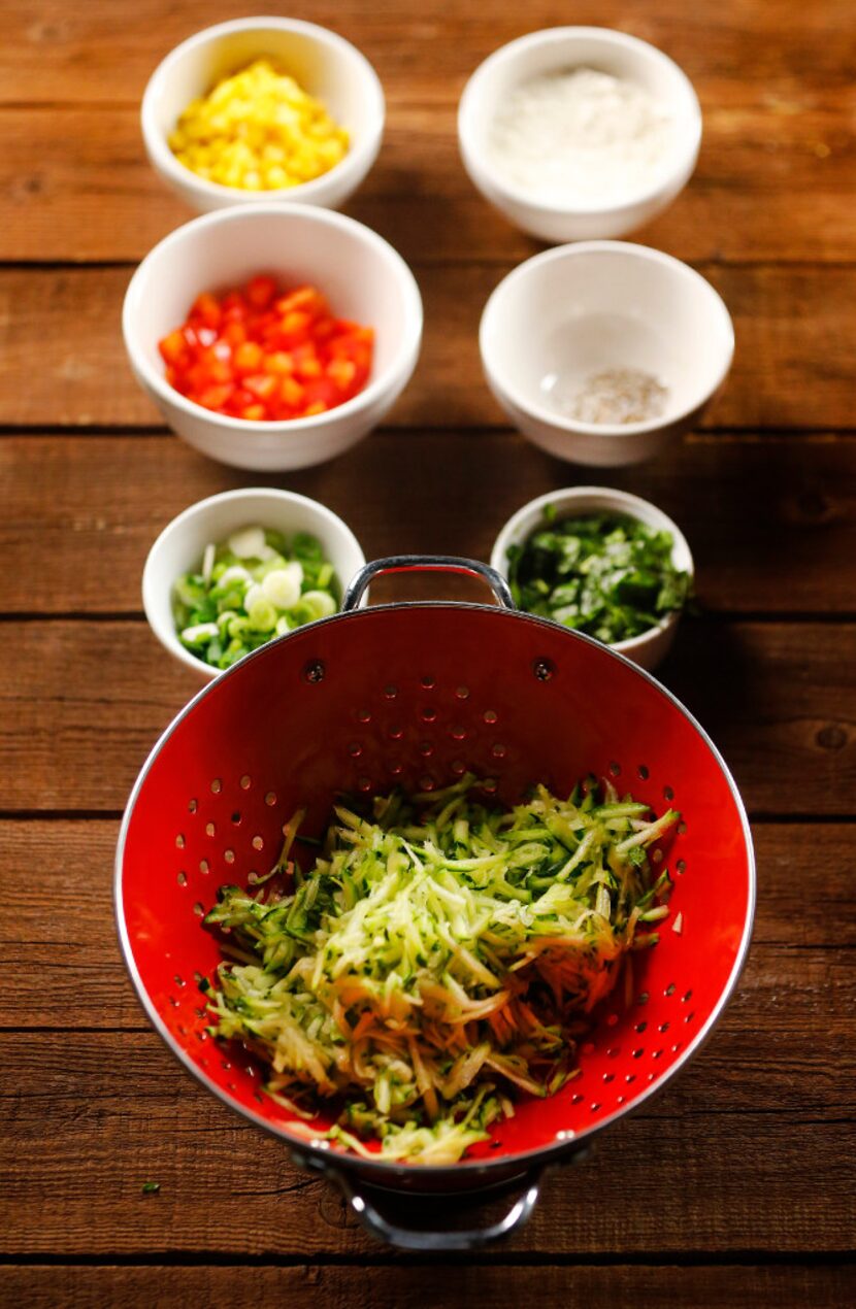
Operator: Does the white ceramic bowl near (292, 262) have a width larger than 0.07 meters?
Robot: yep
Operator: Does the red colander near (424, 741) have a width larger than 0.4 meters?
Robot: nope
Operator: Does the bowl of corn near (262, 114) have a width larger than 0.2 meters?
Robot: nope
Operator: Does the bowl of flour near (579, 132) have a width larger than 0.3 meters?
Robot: nope
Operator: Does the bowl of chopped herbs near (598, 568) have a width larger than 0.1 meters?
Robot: nope
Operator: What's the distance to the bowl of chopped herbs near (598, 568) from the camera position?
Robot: 859 millimeters
